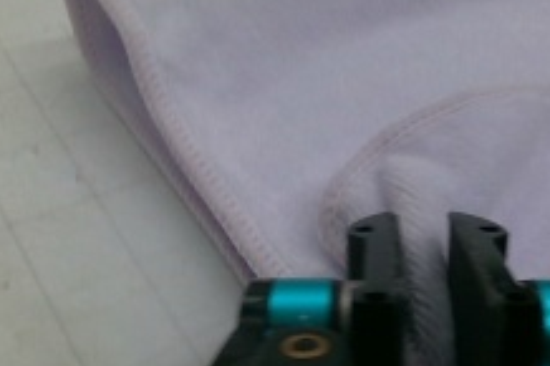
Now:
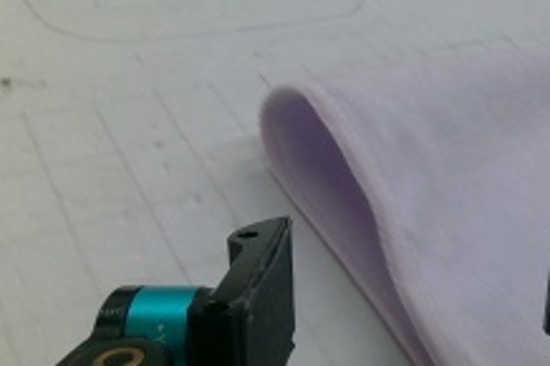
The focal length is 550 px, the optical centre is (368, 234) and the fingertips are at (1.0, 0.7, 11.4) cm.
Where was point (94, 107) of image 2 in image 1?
out of view
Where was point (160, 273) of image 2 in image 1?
out of view
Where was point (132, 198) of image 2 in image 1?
out of view
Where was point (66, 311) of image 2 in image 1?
out of view
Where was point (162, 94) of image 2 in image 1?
[4, 39]
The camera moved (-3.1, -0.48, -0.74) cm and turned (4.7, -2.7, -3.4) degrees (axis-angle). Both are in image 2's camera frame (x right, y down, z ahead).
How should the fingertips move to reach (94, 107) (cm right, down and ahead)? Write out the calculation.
Match in image 1: out of view, so can't triangulate
Depth by eye ≈ 17.1 cm
Right of the camera = (x - centre x) × depth / focal length = (94 - 368) × 17.1 / 550 = -8.5 cm
Down from the camera = (y - centre y) × depth / focal length = (107 - 234) × 17.1 / 550 = -3.9 cm
Offset = (right, down, depth) - fingertips = (-8.5, -3.9, 17.1) - (1.0, 0.7, 11.4) = (-9.5, -4.6, 5.7) cm
Is that point where the fingertips would close? no
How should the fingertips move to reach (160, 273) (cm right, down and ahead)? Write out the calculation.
Match in image 1: out of view, so can't triangulate
Depth by eye ≈ 13.7 cm
Right of the camera = (x - centre x) × depth / focal length = (160 - 368) × 13.7 / 550 = -5.2 cm
Down from the camera = (y - centre y) × depth / focal length = (273 - 234) × 13.7 / 550 = 1.0 cm
Offset = (right, down, depth) - fingertips = (-5.2, 1.0, 13.7) - (1.0, 0.7, 11.4) = (-6.2, 0.3, 2.3) cm
Is that point where the fingertips would close? no
